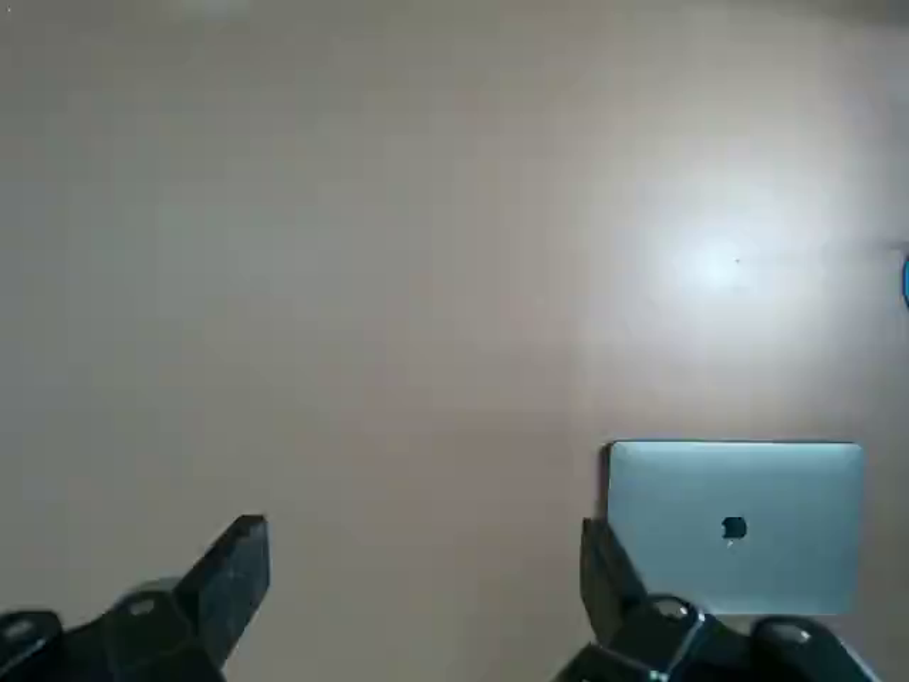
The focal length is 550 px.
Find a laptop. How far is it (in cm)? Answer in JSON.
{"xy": [730, 526], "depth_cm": 64.1}
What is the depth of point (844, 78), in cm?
61.1
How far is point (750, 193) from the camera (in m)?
0.619
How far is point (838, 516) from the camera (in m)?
0.644
